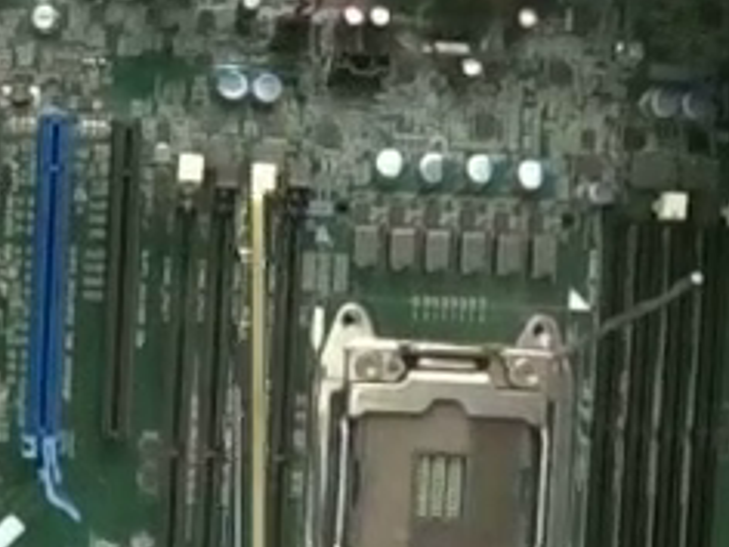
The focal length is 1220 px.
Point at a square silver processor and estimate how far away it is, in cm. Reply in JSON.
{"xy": [443, 458], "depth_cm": 35.6}
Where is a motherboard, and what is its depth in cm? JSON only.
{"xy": [304, 326], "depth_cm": 35.6}
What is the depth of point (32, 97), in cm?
35.3
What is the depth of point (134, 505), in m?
0.357
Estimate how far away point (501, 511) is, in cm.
35.7
